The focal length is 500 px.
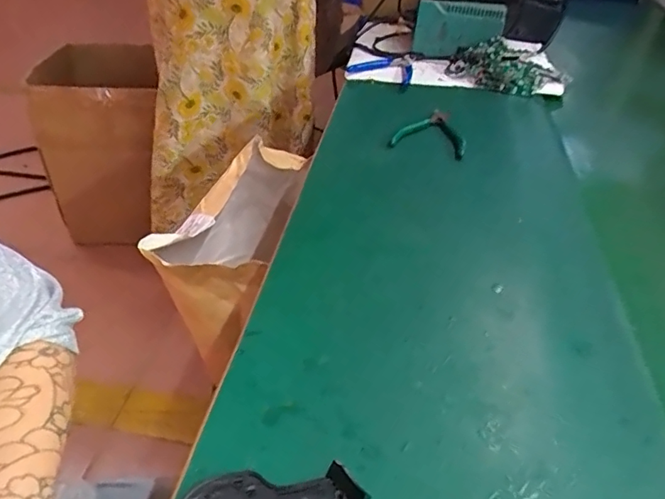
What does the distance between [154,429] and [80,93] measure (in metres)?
0.878

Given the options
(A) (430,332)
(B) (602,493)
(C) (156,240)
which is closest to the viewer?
(B) (602,493)

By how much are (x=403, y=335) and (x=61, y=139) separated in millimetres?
1313

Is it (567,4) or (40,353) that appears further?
(567,4)

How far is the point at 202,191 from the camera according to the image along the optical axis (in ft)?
3.505

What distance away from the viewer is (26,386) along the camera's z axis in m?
0.312

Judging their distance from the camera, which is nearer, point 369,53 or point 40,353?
point 40,353

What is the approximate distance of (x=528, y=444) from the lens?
0.320 m

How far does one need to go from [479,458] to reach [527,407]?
0.168 feet

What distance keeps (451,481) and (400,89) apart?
59.2 cm

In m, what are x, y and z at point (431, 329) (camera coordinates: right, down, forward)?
(0.077, 0.062, 0.391)

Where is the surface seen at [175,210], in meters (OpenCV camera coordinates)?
(-0.345, -0.085, 1.105)

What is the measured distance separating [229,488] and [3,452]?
12.3cm

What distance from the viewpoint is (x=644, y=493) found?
295 millimetres

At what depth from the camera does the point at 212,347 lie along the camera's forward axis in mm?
658

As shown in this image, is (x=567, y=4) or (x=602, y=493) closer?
(x=602, y=493)

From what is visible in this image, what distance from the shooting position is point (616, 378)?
1.155ft

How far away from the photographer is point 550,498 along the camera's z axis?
0.966 ft

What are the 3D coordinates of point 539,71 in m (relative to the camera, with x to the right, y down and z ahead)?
(0.318, -0.272, 0.771)

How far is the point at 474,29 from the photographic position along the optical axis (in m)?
0.799

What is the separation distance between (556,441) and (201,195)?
899mm

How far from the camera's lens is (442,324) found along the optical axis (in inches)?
15.37

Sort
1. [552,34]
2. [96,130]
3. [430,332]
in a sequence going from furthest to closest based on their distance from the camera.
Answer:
[96,130], [552,34], [430,332]
